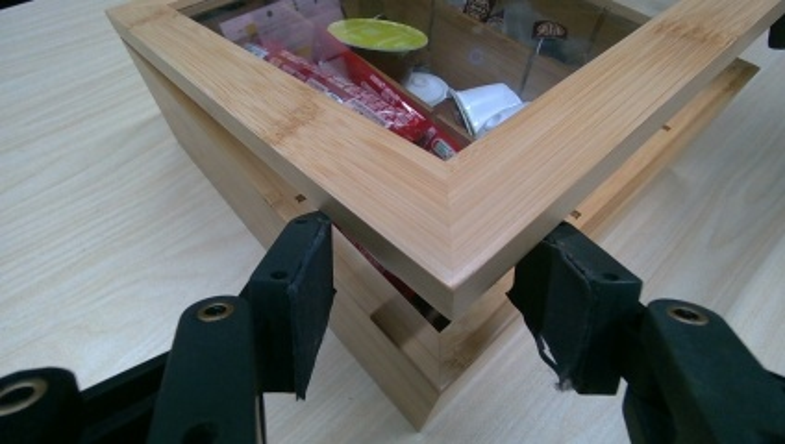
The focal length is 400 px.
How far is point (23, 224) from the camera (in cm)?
22.4
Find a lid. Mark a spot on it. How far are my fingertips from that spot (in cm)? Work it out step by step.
Where the fingertips would meet: pixel (429, 244), depth: about 11.2 cm
Lid: pixel (374, 34), depth: about 20.4 cm
Forward = object depth - fingertip depth = 20.4 - 11.2 = 9.2 cm
Right of the fingertips: about -1.9 cm
Down from the fingertips: about -10.2 cm
Straight-line distance = sqrt(forward^2 + right^2 + down^2) = sqrt(9.2^2 + (-1.9)^2 + (-10.2)^2) = 13.9 cm
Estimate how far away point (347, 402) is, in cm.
17.4
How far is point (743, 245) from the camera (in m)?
0.22
